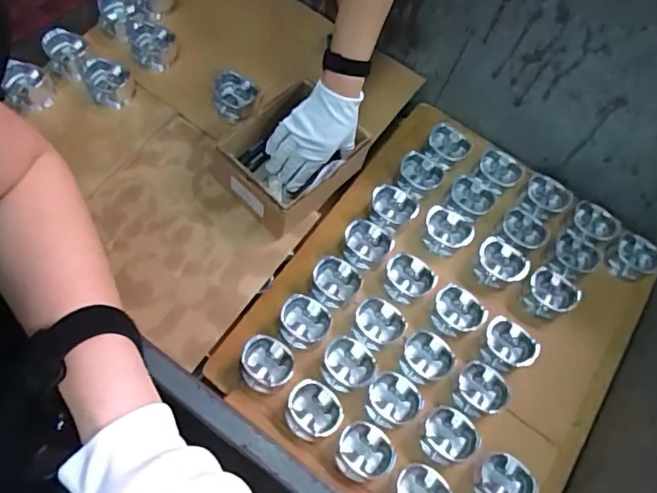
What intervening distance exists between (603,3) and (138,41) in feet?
2.322

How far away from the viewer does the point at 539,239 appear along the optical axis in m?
0.918

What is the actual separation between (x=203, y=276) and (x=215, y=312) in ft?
0.189

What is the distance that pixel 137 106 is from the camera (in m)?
0.896

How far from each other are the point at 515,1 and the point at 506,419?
0.613 meters

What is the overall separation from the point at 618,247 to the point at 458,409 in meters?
0.416

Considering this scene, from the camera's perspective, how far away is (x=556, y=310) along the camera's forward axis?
85.5 centimetres

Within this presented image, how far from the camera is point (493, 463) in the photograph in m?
0.761

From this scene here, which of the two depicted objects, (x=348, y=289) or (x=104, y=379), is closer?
(x=104, y=379)

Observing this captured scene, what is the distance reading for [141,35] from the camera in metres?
0.902

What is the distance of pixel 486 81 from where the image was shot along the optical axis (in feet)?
3.106

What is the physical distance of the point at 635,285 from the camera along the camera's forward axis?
0.925 m

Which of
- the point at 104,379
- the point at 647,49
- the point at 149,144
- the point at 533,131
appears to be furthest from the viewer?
the point at 533,131

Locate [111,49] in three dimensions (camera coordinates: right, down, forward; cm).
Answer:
(-37.8, -34.3, 92.1)

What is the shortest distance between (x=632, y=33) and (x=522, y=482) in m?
0.626

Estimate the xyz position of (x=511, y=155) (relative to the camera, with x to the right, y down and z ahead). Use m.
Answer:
(0.330, -0.165, 0.999)

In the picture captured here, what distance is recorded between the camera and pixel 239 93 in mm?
888

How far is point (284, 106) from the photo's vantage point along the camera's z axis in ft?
2.667

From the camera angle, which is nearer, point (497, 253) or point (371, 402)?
point (371, 402)

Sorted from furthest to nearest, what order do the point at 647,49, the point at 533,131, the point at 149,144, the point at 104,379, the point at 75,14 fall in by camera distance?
the point at 75,14 > the point at 533,131 > the point at 149,144 > the point at 647,49 > the point at 104,379

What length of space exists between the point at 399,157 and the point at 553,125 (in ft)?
0.846

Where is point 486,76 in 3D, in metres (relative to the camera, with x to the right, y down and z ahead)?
(0.269, -0.290, 0.941)

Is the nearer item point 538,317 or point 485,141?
point 538,317
